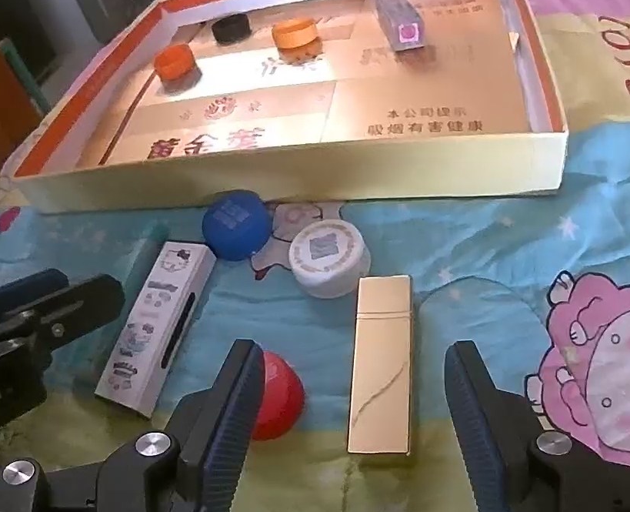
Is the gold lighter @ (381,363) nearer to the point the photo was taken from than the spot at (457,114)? Yes.
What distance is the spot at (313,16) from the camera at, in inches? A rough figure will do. That's 13 in.
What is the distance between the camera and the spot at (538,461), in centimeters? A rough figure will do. The camera is 7 cm from the spot at (538,461).
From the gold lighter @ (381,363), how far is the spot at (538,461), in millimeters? 73 mm
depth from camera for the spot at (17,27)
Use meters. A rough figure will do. The spot at (17,27) sits about 2.13 m away.
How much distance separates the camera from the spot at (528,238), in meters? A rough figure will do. Roughly 0.17 m from the viewpoint.
